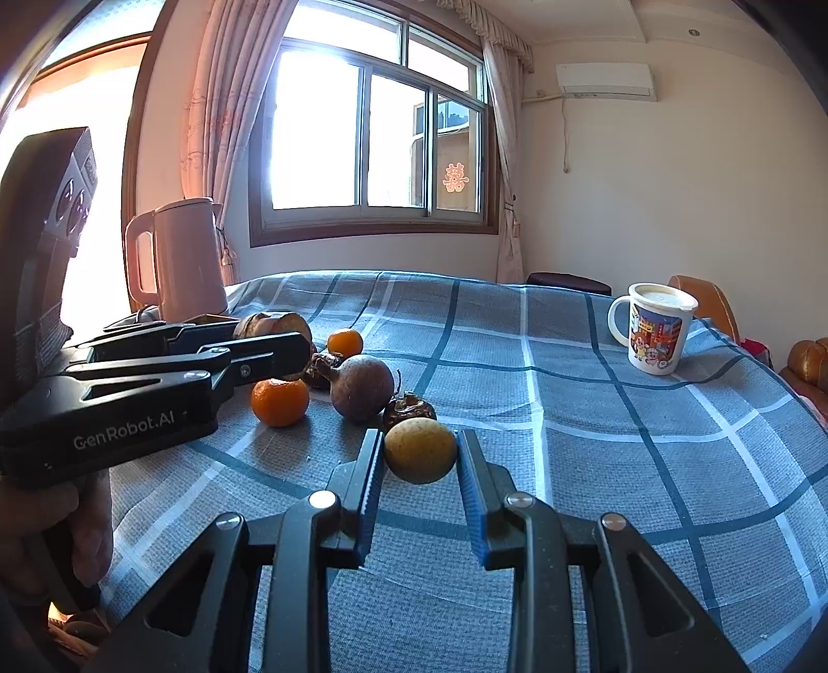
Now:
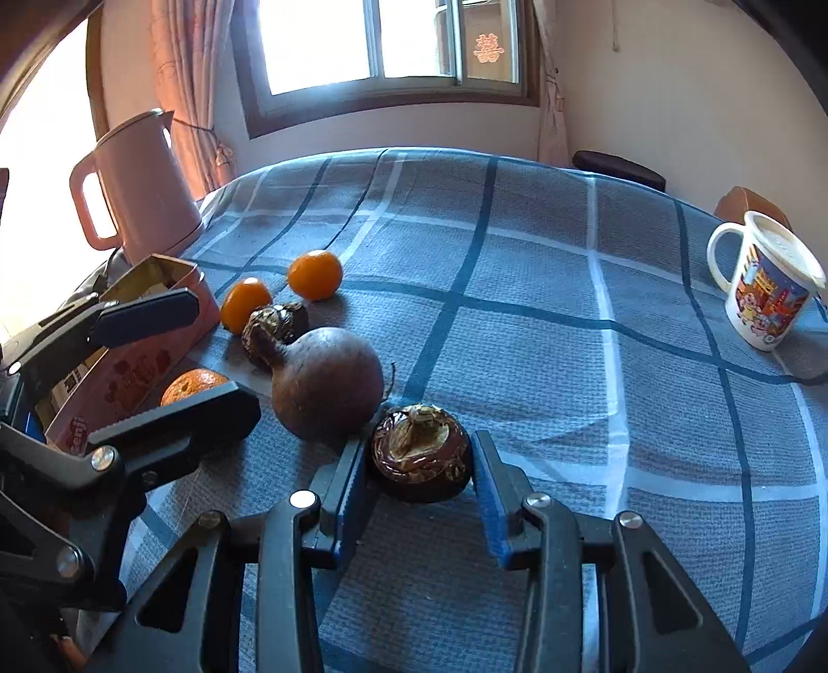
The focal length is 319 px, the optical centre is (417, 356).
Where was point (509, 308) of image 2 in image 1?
[468, 365]
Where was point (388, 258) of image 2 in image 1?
[390, 341]
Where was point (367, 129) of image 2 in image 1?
[349, 254]
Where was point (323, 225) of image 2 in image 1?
[337, 321]
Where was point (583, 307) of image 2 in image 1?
[515, 362]
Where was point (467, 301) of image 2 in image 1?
[441, 362]
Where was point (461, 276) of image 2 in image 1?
[437, 350]
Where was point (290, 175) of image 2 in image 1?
[307, 283]
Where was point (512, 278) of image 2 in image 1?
[469, 351]
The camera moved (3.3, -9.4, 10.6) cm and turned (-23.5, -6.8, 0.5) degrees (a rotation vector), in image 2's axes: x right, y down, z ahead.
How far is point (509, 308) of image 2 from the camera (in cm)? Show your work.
In image 1: (468, 365)
Lens distortion: small
With the camera's turn undone = (468, 365) rotated by (23.5, 6.8, -0.5) degrees = (513, 225)
Disparity in y = 225 - 308 = -83 px
Pixels from centre = 225 - 356 = -131 px
Depth = (focal length * move down - pixels from centre * move ahead) / disparity = (319 * (-9.4) - (-131) * 10.6) / (-83) = (-2998.6 - (-1388.6)) / (-83) = -1610 / (-83) = 19.4 cm
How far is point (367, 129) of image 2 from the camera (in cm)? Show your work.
In image 1: (349, 254)
Lens distortion: too large to triangulate
Estimated depth: about 107.9 cm
